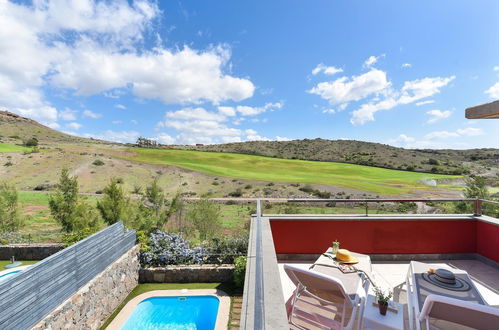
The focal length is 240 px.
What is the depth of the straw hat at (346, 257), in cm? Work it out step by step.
Opposite edges: (335, 257), (358, 259)
Real span ≈ 32.7 cm
Span in the image = √((358 - 335)² + (259 - 257)²) = 23 px
Distance from the camera = focal length × real span / span in the image = 240 × 32.7 / 23 = 341.2 cm
